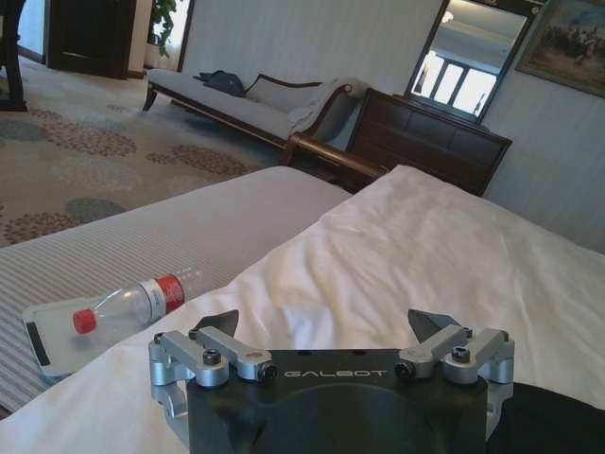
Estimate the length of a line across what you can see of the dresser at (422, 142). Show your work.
Actual size ≈ 108.9 cm
Opposite edges: (358, 119), (495, 169)
Size in the image = √((495 − 358)² + (169 − 119)²) = 146 px
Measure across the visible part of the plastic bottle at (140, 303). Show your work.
Actual size ≈ 19.6 cm
Opposite edges: (82, 334), (200, 272)
Size in the image = √((200 − 82)² + (334 − 272)²) = 133 px
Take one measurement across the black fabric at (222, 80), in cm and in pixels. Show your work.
Actual size ≈ 45.7 cm
Opposite edges: (199, 73), (243, 88)
Size in the image = √((243 − 199)² + (88 − 73)²) = 46 px
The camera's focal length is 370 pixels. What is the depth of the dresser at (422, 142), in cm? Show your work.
Distance from the camera = focal length × actual size ÷ size in the image = 370 × 108.9 ÷ 146 = 276.0 cm
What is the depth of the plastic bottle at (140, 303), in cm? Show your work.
Distance from the camera = focal length × actual size ÷ size in the image = 370 × 19.6 ÷ 133 = 54.5 cm
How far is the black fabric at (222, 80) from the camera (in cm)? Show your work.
Distance from the camera = focal length × actual size ÷ size in the image = 370 × 45.7 ÷ 46 = 367.6 cm
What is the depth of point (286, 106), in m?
3.42
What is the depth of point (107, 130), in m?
2.53
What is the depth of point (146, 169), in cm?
220.4
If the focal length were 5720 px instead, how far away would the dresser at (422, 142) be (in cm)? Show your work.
Distance from the camera = focal length × actual size ÷ size in the image = 5720 × 108.9 ÷ 146 = 4266.5 cm
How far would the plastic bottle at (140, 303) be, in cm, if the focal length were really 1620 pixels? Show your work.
Distance from the camera = focal length × actual size ÷ size in the image = 1620 × 19.6 ÷ 133 = 238.7 cm
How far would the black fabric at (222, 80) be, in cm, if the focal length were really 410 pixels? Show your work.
Distance from the camera = focal length × actual size ÷ size in the image = 410 × 45.7 ÷ 46 = 407.3 cm
